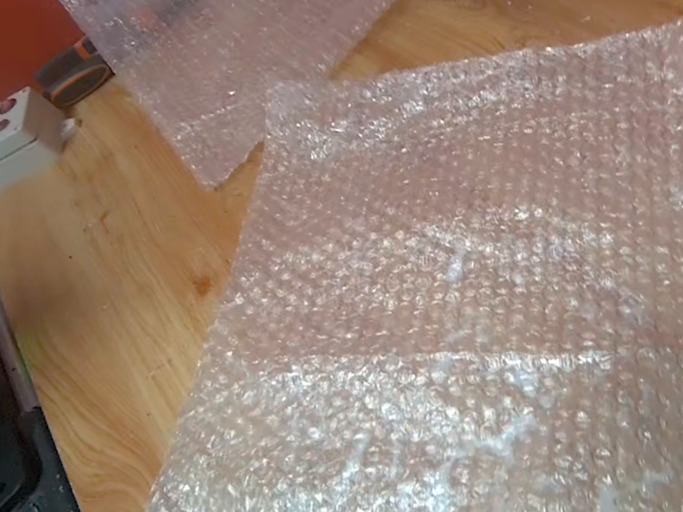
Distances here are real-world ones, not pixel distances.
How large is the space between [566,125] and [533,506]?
203 millimetres

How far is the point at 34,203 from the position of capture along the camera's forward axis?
1.843 ft

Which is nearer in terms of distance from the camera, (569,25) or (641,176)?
(641,176)

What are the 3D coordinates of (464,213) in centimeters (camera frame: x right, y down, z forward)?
(7.3, -2.4, 33.7)

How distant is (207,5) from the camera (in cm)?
59.1

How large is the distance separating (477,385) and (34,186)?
43.9 centimetres

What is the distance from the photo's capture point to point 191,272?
430mm

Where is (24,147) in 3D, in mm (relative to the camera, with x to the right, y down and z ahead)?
(-245, -85, 576)

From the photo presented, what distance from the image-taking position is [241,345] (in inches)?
14.77

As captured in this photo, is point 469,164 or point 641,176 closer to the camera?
point 641,176

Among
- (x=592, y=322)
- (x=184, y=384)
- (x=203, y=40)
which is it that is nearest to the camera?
(x=592, y=322)

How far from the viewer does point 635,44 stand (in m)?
0.33

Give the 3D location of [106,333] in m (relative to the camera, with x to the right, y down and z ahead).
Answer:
(-0.142, 0.046, 0.441)

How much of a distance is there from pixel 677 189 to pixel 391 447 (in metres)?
0.19

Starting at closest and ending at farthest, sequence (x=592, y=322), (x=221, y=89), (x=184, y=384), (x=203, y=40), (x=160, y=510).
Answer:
(x=592, y=322), (x=160, y=510), (x=184, y=384), (x=221, y=89), (x=203, y=40)

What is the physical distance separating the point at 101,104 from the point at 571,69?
0.43 meters

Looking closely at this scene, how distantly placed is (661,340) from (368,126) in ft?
0.80

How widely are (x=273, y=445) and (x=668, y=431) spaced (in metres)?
0.20

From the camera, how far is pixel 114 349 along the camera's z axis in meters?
0.43

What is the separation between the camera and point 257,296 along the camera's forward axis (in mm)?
388

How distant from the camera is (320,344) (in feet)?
1.14

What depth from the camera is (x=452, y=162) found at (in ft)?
1.18

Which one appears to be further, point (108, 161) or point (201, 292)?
point (108, 161)
